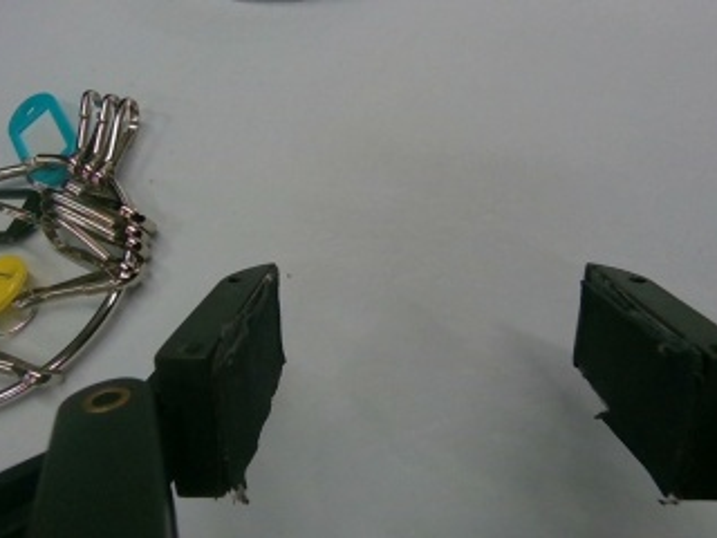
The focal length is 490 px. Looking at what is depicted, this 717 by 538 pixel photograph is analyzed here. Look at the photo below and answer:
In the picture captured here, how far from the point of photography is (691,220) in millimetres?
131

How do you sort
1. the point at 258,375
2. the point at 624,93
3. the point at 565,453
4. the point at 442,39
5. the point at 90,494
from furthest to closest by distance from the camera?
the point at 442,39
the point at 624,93
the point at 565,453
the point at 258,375
the point at 90,494

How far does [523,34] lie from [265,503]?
177 mm

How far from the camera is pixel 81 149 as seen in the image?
0.17m

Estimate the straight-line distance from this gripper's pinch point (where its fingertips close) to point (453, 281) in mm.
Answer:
24

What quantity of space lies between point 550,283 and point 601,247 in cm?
1.9

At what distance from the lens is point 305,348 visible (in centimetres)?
12.9

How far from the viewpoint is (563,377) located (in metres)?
0.12

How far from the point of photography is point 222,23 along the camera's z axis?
209 mm

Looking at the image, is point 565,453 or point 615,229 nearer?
point 565,453

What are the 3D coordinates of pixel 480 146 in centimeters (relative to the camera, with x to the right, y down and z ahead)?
(3.9, -3.9, 15.5)

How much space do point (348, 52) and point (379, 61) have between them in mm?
14

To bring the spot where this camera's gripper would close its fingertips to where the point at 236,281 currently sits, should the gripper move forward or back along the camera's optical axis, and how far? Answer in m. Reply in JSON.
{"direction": "back", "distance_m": 0.021}

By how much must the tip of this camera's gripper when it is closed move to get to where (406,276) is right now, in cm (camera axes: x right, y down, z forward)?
(-0.2, -0.4, 2.4)

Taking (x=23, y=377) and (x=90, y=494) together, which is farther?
(x=23, y=377)

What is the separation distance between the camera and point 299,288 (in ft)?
0.46

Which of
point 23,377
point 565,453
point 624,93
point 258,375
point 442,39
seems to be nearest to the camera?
point 258,375

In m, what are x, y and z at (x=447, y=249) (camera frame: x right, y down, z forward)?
(0.025, -0.005, 0.137)

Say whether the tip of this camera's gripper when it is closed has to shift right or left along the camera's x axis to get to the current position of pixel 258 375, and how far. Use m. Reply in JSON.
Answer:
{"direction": "left", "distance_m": 0.032}

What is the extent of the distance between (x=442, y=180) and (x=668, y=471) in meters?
0.10

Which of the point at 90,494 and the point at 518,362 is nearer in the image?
the point at 90,494

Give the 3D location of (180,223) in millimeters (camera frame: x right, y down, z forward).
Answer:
(-56, -15, 157)

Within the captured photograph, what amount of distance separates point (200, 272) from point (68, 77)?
0.12 m

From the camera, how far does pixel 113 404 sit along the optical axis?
66 mm

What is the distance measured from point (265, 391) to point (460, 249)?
73 mm

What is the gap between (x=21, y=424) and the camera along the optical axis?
0.428ft

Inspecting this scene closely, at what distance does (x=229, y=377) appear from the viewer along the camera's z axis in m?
0.07
